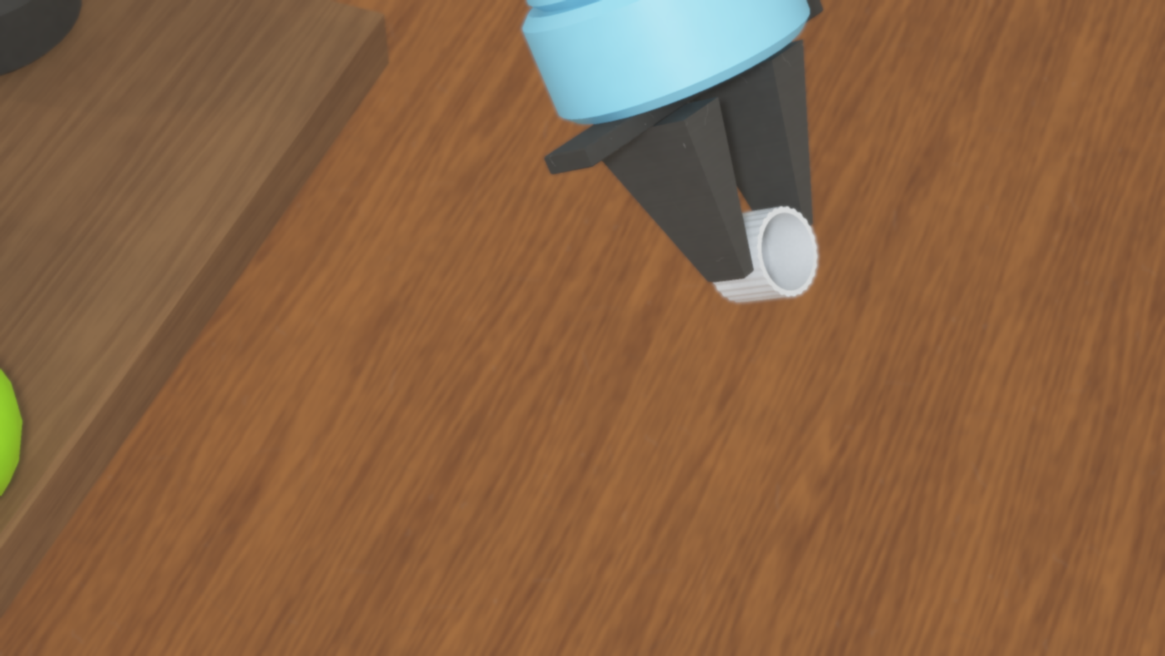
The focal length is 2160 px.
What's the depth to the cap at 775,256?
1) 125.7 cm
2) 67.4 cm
2
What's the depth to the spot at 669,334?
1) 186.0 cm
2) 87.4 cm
1
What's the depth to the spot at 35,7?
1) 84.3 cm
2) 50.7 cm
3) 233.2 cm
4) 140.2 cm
1
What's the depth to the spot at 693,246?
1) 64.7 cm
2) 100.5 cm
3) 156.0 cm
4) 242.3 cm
1
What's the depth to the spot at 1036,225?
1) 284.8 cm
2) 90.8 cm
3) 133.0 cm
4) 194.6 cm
4
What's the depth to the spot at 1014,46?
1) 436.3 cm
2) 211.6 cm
2
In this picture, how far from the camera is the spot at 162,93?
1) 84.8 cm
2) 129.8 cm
1
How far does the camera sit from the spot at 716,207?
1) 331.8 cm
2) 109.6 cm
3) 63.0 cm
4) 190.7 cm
3
